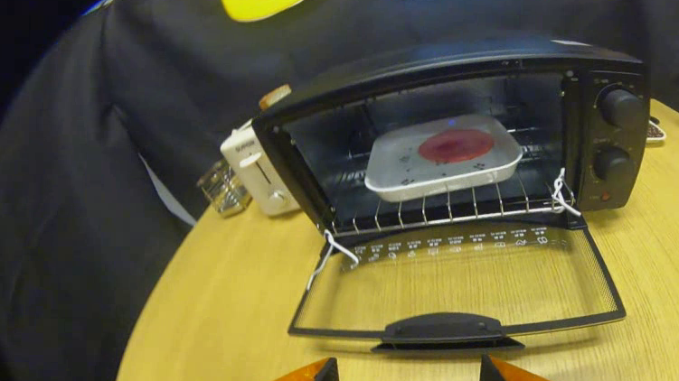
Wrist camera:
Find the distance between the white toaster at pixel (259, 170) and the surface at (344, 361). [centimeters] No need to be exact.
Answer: 30
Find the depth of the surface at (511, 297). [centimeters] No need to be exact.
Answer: 19
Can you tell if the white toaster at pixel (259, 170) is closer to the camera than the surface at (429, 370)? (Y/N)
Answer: N
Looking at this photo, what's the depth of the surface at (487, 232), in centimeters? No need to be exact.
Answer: 26
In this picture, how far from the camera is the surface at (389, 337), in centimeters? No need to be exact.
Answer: 17
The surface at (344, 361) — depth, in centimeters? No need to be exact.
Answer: 20
